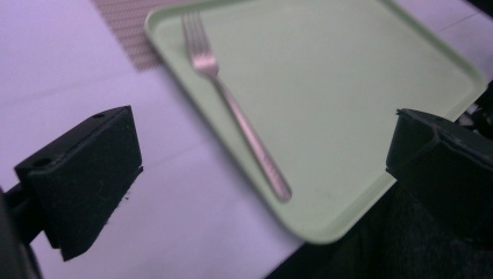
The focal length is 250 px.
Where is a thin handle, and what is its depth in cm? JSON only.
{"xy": [278, 183], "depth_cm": 20.0}
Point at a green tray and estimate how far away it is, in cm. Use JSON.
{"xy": [333, 62], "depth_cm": 29.5}
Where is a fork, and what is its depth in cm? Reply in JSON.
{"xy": [202, 57], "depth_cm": 24.8}
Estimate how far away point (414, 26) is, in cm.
38.1
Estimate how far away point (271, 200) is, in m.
0.185
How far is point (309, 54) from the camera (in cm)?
29.2
